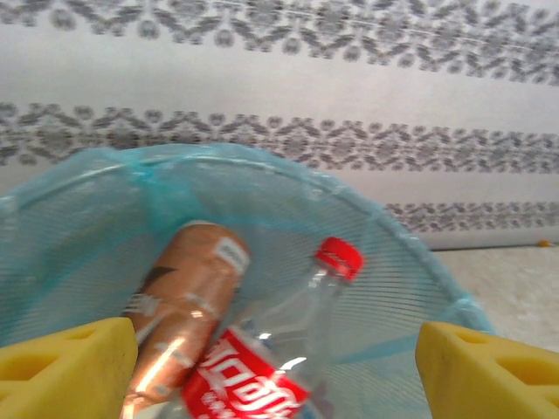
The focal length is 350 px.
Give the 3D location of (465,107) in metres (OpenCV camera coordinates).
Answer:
(0.223, -0.122, 0.396)

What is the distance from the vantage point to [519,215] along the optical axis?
60.5 centimetres

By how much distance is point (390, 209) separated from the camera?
0.52m

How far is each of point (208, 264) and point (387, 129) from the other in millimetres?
281

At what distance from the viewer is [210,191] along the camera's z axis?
23.4 cm

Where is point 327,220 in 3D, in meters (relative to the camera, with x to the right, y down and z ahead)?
(0.035, 0.005, 0.229)

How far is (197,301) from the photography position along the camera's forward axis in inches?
8.08

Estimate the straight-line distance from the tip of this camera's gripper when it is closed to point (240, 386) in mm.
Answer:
101

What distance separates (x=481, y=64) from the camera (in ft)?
1.17

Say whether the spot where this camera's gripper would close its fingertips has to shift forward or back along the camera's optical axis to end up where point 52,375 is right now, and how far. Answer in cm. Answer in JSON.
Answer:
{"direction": "back", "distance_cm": 3.1}

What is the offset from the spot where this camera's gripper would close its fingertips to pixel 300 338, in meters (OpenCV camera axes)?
(0.014, 0.038, 0.103)

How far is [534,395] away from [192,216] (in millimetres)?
217

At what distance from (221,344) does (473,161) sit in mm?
438

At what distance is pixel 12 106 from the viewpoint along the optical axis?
291 millimetres

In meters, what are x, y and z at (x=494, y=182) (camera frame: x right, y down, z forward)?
(0.337, -0.045, 0.519)

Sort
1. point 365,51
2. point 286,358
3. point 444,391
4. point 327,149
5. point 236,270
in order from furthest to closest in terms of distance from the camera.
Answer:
point 327,149
point 365,51
point 236,270
point 286,358
point 444,391

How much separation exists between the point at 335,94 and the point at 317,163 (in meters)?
0.09

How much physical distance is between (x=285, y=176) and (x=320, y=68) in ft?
0.51

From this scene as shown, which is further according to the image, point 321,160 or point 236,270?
point 321,160

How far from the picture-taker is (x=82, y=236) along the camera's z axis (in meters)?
0.21

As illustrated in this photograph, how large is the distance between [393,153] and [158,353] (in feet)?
1.17

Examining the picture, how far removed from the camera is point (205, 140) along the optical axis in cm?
35.8

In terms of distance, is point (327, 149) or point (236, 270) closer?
point (236, 270)

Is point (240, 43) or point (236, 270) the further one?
point (240, 43)

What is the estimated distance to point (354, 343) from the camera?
23.6 centimetres

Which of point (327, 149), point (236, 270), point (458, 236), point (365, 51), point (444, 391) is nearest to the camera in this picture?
point (444, 391)

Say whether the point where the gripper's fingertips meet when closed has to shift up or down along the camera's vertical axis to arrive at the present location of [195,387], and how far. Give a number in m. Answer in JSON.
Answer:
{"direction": "down", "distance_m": 0.060}
